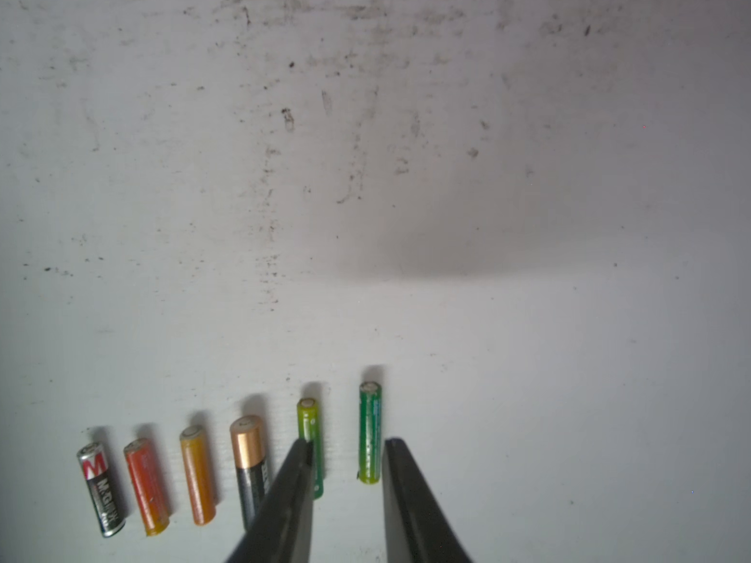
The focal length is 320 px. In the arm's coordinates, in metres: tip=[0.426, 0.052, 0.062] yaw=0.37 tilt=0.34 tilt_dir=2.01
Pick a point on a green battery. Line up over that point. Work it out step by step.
Green battery: at (370, 389)
Spot straight below the gripper: (343, 373)
Offset right in the image ≈ 0.012 m
Offset up in the image ≈ -0.004 m
Image right, in the arm's axes = (cos(yaw), sin(yaw)) = (cos(0.37), sin(0.37)) = (0.932, 0.362)
Image up, in the arm's axes = (-sin(yaw), cos(yaw)) = (-0.362, 0.932)
Move = offset right · image right + offset up · image up = 0.012 · (0.932, 0.362) + (-0.004) · (-0.362, 0.932) = (0.013, 0.001) m
New position = tip + move = (0.426, 0.052) + (0.013, 0.001) = (0.439, 0.053) m
Length of the move = √(0.013² + 0.001²) = 0.013 m
Lined up already (within 0.02 m)? 0.013 < 0.02, so yes
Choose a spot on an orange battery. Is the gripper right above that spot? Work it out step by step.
Orange battery: at (139, 451)
Spot straight below the gripper: (343, 373)
Offset right in the image ≈ -0.095 m
Offset up in the image ≈ -0.035 m
Image right, in the arm's axes = (cos(yaw), sin(yaw)) = (cos(0.37), sin(0.37)) = (0.932, 0.362)
Image up, in the arm's axes = (-sin(yaw), cos(yaw)) = (-0.362, 0.932)
Move = offset right · image right + offset up · image up = -0.095 · (0.932, 0.362) + (-0.035) · (-0.362, 0.932) = (-0.076, -0.067) m
New position = tip + move = (0.426, 0.052) + (-0.076, -0.067) = (0.350, -0.015) m
Length of the move = √((-0.076)² + (-0.067)²) = 0.101 m
Lined up (within 0.02 m)? 0.101 ≥ 0.02, so no
